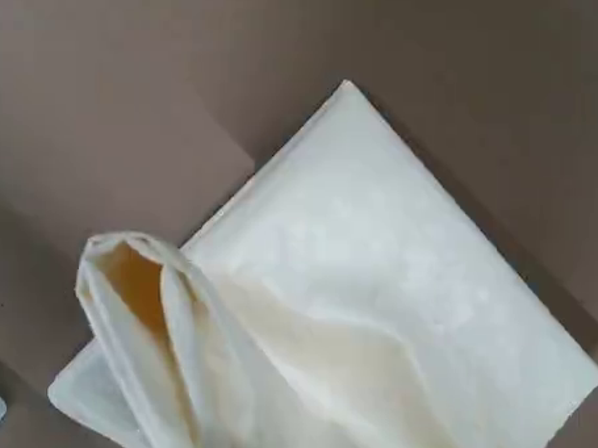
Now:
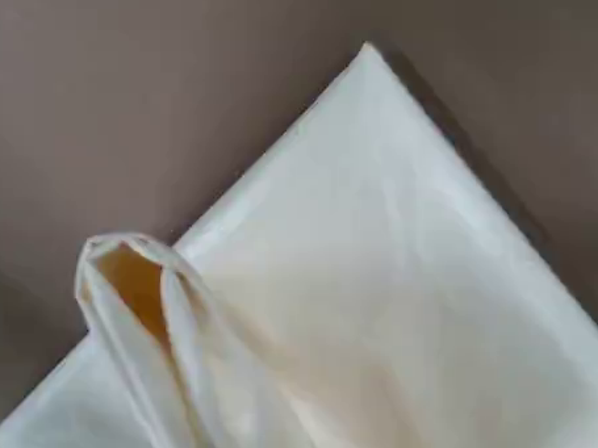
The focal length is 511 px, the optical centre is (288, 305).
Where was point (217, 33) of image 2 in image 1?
[232, 71]
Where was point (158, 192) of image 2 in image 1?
[186, 190]
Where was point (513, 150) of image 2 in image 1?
[455, 161]
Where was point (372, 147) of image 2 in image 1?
[350, 158]
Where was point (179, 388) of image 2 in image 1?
moved
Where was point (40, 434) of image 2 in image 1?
[91, 381]
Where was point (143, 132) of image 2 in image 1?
[175, 144]
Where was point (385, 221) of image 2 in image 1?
[361, 213]
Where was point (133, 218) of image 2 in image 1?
[167, 210]
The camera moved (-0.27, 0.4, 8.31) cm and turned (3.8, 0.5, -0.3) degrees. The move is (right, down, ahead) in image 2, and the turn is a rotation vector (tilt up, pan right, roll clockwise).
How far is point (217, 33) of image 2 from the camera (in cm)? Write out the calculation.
Same point in image 1: (232, 71)
Lens distortion: small
Corrected for the turn = (232, 71) rotated by (-3.8, -0.5, 0.3) degrees = (230, 110)
Shift in y = 110 - 33 = 77 px
Pixels from centre = 110 - 305 = -195 px
Depth = (focal length × move down - pixels from centre × move ahead) / shift = (511 × 0.4 - (-195) × 8.31) / 77 = (204.4 - (-1620.45)) / 77 = 1824.85 / 77 = 23.7 cm
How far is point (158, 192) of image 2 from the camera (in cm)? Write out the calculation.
Same point in image 1: (186, 190)
Lens distortion: small
Corrected for the turn = (186, 190) rotated by (-3.8, -0.5, 0.3) degrees = (183, 224)
Shift in y = 224 - 192 = 32 px
Pixels from centre = 224 - 305 = -81 px
Depth = (focal length × move down - pixels from centre × move ahead) / shift = (511 × 0.4 - (-81) × 8.31) / 32 = (204.4 - (-673.11)) / 32 = 877.51 / 32 = 27.4 cm
